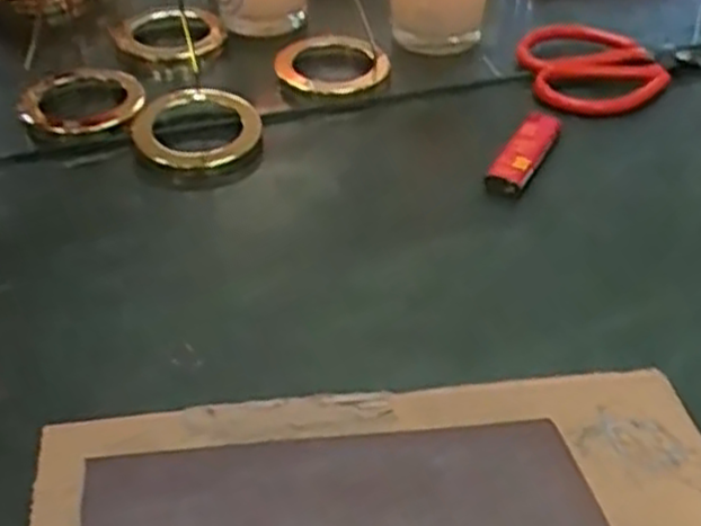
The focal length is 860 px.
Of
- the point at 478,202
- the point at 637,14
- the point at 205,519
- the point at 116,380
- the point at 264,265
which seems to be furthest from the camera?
the point at 637,14

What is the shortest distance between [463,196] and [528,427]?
17.6cm

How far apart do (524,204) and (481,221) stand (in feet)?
0.10

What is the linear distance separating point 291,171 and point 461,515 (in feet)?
0.85

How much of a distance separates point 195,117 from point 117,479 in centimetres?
27.7

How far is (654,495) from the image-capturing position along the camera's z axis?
336mm

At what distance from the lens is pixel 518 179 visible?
0.51m

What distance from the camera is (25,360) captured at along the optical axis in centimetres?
40.7

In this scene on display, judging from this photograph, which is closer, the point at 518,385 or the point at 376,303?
the point at 518,385

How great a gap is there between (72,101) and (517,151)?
0.978ft

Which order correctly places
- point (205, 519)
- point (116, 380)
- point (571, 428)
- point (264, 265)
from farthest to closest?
point (264, 265), point (116, 380), point (571, 428), point (205, 519)

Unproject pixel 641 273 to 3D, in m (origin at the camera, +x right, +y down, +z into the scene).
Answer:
(0.156, 0.006, 0.459)

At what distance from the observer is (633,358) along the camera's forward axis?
414 millimetres

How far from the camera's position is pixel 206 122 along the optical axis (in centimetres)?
55.8

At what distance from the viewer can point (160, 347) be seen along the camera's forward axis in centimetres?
42.2

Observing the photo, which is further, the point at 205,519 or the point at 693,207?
the point at 693,207

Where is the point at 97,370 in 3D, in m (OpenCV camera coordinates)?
(-0.120, 0.051, 0.408)

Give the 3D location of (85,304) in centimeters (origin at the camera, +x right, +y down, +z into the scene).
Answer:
(-13.5, 2.2, 44.0)

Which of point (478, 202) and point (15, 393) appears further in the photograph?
point (478, 202)

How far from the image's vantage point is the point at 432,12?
0.61 meters

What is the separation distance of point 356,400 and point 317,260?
99 millimetres

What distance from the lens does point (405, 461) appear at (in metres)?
0.35

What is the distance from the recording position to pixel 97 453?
1.168ft
